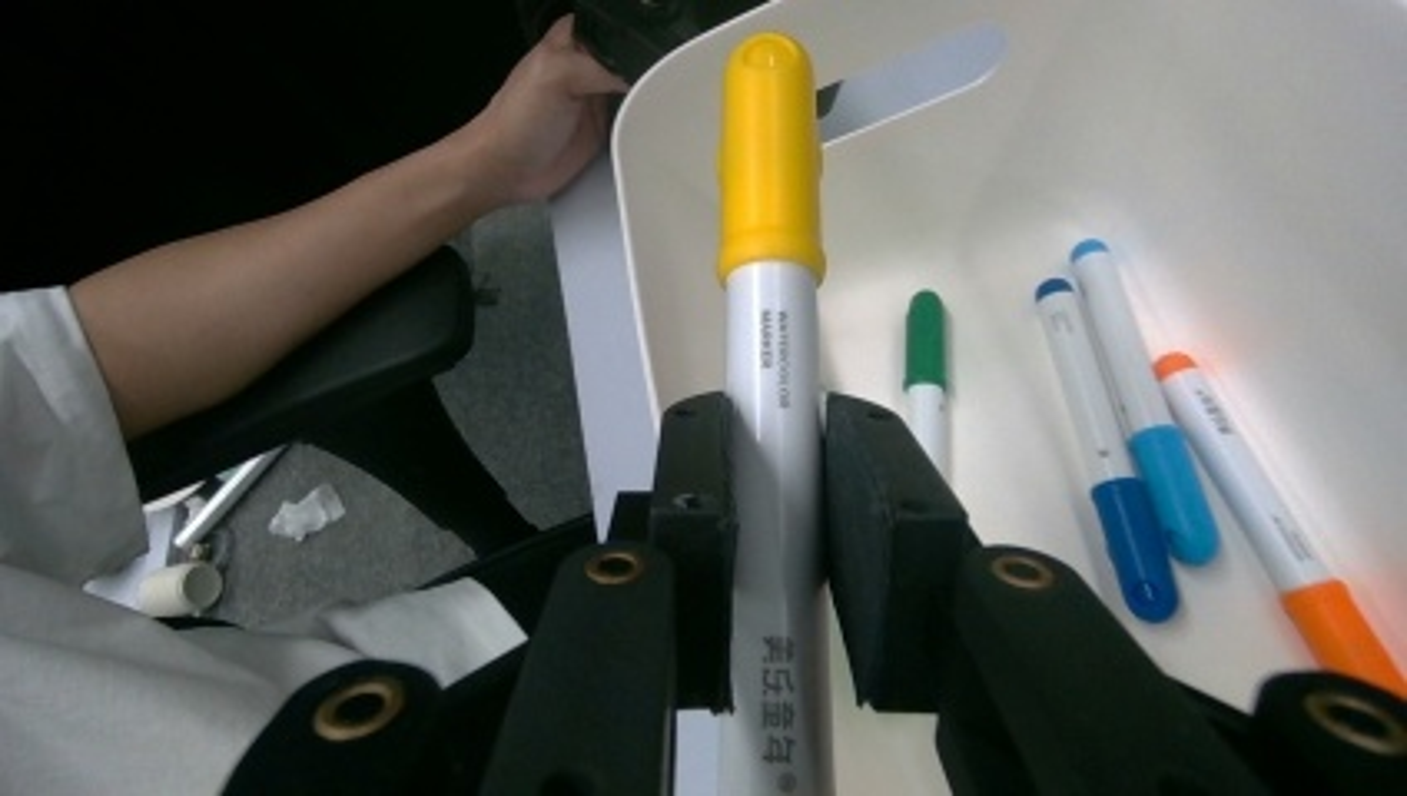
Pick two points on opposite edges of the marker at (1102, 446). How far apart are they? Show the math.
Physical span ≈ 12.9 cm
Edges: (1048, 284), (1159, 617)
Span in pixels = √((1159 - 1048)² + (617 - 284)²) = 351 px
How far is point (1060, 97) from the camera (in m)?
0.259
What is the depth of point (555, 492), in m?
1.160
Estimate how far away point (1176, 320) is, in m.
0.270
